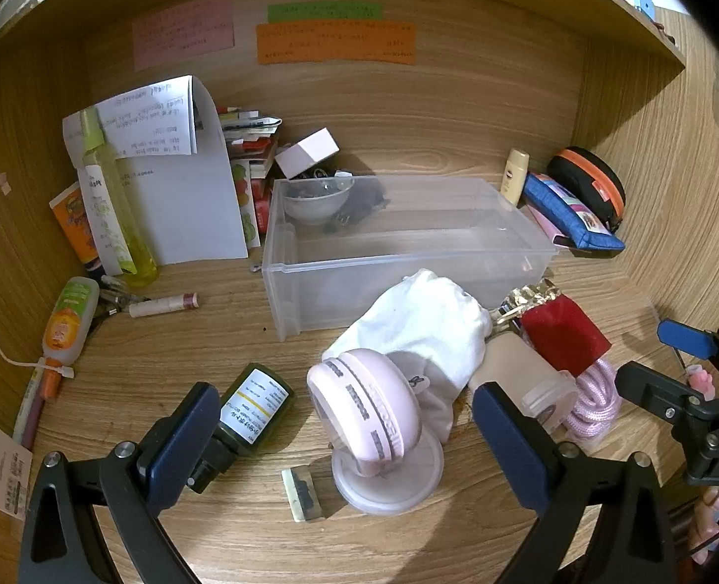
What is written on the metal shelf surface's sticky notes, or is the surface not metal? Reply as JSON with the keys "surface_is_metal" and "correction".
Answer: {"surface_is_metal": false, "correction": "The shelf has a wood-grain surface, not metal, and the writing on the notes is too small to read."}
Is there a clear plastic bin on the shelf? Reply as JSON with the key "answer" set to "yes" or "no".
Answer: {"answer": "yes"}
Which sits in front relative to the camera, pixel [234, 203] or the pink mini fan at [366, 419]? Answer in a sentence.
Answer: Between pixel [234, 203] and the pink mini fan at [366, 419], the one more in the foreground is the pink mini fan at [366, 419].
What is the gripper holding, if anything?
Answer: Nothing; its jaws are open
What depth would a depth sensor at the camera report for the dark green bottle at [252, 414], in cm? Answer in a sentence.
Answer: From the lens, the dark green bottle at [252, 414] is about 15.9 cm away.
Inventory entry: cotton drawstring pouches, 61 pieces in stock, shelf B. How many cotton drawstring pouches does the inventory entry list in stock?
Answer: 61 pieces
